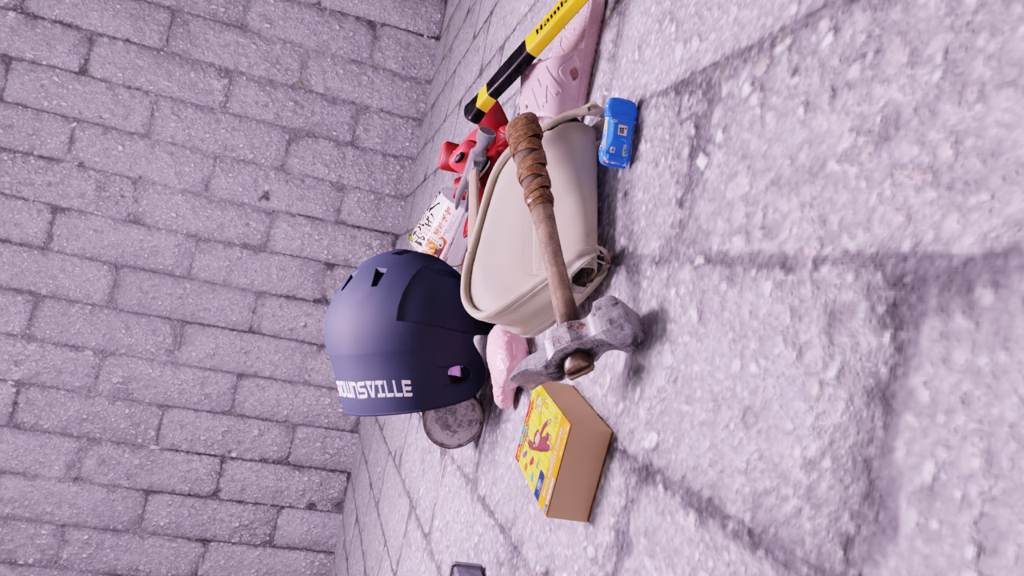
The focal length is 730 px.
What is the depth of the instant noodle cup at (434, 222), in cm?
145.5
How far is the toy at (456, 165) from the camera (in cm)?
118.4
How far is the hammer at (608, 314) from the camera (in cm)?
70.9
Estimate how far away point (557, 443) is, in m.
0.685
